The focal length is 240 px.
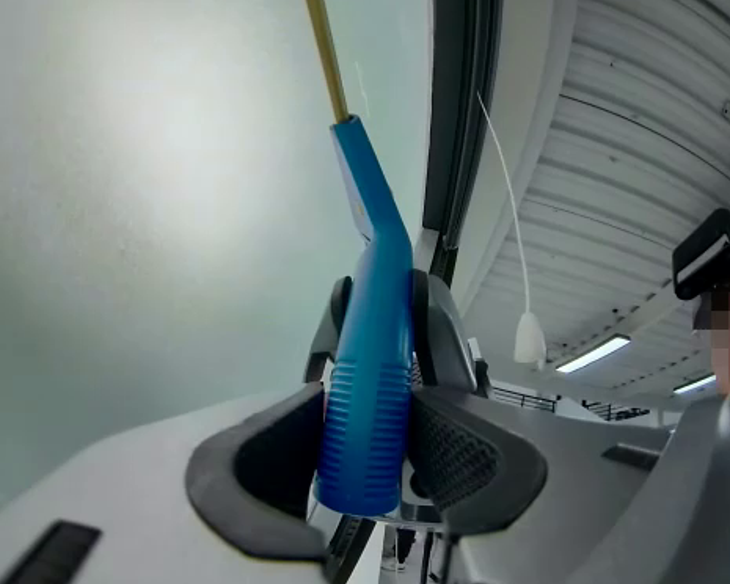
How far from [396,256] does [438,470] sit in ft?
0.288

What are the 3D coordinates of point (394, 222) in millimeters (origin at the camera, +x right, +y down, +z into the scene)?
(15, -35, 114)

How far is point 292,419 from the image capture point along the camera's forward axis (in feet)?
0.236

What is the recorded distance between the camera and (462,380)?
93mm

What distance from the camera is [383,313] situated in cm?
9.8

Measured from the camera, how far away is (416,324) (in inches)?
3.81

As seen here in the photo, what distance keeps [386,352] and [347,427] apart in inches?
1.25

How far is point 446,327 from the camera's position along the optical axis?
93 mm

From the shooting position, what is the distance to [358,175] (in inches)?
4.36

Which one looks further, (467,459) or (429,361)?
(429,361)

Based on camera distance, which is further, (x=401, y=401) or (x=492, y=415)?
(x=401, y=401)

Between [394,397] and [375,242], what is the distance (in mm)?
69

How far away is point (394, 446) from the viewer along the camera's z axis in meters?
0.079

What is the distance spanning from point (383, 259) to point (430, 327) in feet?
0.120

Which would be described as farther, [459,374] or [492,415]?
[459,374]

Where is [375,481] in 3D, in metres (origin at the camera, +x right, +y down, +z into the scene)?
(0.004, 0.067, 0.072)

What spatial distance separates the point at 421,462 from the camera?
82 mm
